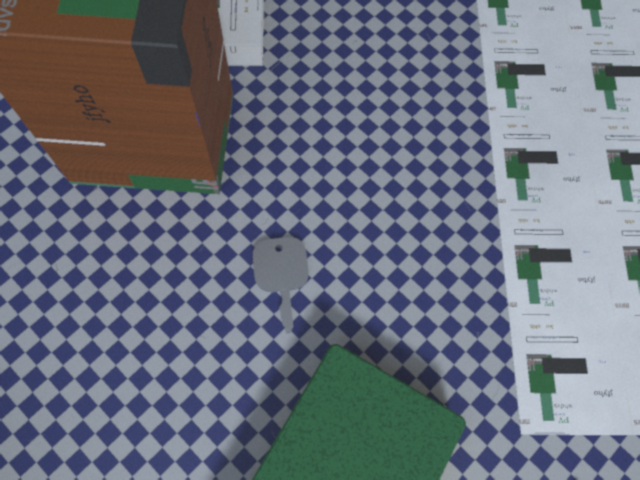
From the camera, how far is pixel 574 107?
376mm

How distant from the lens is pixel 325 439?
11.12 inches

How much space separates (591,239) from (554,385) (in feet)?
0.27

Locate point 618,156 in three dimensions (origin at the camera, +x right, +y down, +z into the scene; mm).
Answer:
(167, -47, 366)

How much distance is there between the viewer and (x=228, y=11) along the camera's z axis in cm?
37.1

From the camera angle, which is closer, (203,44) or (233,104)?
(203,44)

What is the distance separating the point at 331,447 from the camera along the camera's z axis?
0.28 meters

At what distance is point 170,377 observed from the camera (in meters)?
0.32

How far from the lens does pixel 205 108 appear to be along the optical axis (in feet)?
0.96

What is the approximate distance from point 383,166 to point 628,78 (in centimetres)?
15.8

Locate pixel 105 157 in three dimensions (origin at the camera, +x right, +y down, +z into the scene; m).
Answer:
(-0.105, -0.040, 0.319)

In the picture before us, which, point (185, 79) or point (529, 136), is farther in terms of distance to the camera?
point (529, 136)

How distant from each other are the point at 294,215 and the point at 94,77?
5.12 inches

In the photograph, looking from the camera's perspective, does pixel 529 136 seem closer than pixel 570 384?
No

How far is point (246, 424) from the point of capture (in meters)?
0.31

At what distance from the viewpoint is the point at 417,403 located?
0.947 feet

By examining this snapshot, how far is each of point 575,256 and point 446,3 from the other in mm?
173
